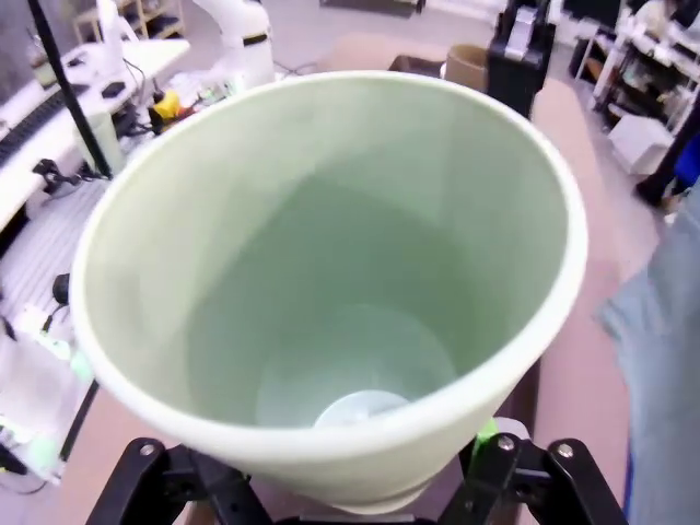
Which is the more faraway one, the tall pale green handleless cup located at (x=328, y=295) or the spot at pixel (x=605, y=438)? spot at pixel (x=605, y=438)
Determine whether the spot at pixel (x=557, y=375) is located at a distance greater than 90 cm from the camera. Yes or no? no
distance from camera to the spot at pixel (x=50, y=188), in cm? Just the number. 71.1
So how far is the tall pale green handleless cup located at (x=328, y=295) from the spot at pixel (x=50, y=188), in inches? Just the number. 35.9
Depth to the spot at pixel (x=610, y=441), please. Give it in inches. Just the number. 14.1
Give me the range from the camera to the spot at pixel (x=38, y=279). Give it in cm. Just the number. 59.5
